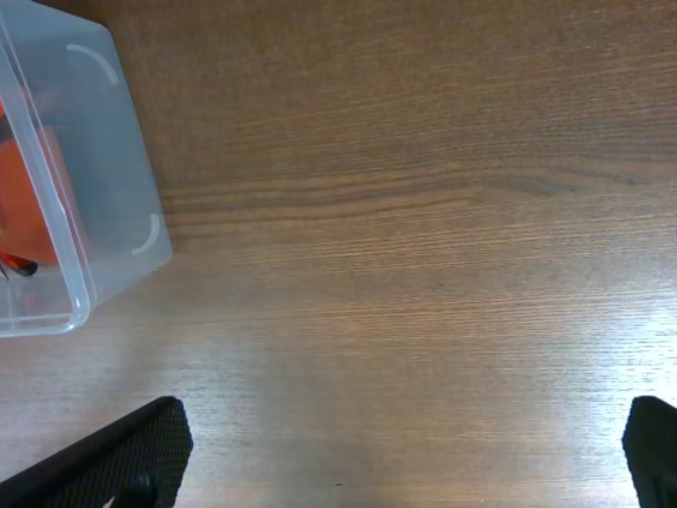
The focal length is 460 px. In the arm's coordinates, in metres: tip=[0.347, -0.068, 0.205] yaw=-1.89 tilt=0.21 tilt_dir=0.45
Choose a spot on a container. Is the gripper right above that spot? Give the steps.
Container: at (45, 51)
Where the gripper would land: (450, 216)
Gap right in the image: about -0.217 m
Gap up in the image: about 0.095 m
Image right, in the arm's axes = (cos(yaw), sin(yaw)) = (cos(-1.89), sin(-1.89)) = (-0.314, -0.949)
Image up, in the arm's axes = (-sin(yaw), cos(yaw)) = (0.949, -0.314)
Move = gap right * image right + gap up * image up = -0.217 * (-0.314, -0.949) + 0.095 * (0.949, -0.314) = (0.158, 0.176) m
Goal = tip + move = (0.347, -0.068) + (0.158, 0.176) = (0.505, 0.108) m
Distance to move = sqrt(0.158^2 + 0.176^2) = 0.237 m
Lined up (within 0.02 m)? 0.237 >= 0.02, so no
